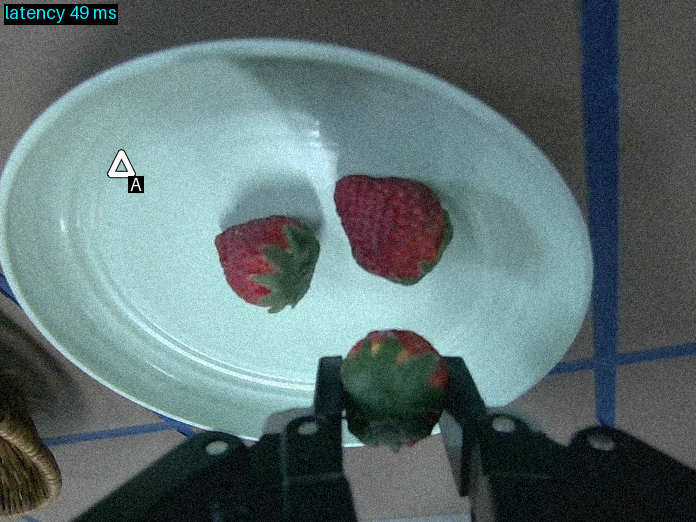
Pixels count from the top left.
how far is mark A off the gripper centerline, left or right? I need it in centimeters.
8.2 cm left
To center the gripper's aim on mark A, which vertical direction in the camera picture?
up
